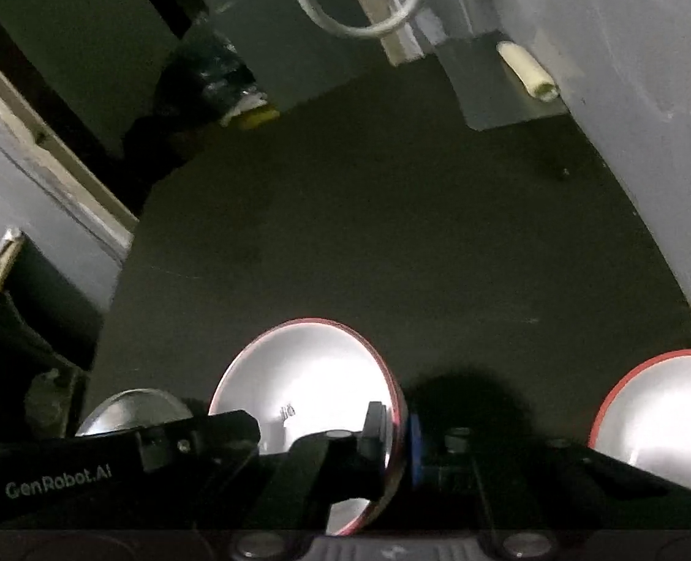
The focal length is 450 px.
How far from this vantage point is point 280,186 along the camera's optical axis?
408 mm

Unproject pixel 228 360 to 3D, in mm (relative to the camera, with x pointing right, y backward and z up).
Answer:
(-83, -307, -55)

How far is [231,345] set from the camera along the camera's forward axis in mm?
315

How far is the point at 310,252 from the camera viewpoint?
1.091 ft

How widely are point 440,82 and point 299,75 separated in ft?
2.593

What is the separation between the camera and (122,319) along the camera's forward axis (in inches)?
16.27

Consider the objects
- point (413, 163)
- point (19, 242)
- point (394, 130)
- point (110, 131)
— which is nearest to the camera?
point (413, 163)

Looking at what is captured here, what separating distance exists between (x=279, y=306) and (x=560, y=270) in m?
0.185

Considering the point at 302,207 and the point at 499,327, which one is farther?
the point at 302,207

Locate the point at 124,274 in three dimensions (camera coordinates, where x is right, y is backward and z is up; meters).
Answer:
(-0.248, -0.464, 0.009)

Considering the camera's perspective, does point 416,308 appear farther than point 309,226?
No

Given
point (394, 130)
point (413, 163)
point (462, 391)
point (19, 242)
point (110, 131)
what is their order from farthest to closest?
1. point (110, 131)
2. point (19, 242)
3. point (394, 130)
4. point (413, 163)
5. point (462, 391)

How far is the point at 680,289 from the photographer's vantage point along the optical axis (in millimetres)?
188

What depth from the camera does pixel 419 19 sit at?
477 millimetres

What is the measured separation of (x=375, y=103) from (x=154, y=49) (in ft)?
5.517

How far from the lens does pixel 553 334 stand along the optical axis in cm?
21.0

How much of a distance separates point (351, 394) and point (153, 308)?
289mm

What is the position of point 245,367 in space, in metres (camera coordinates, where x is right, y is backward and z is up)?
(-0.041, -0.179, -0.035)

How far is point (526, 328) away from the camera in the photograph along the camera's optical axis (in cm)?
22.0

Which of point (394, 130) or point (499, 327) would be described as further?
point (394, 130)

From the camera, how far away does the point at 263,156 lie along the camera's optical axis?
462 millimetres

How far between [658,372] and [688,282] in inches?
2.87
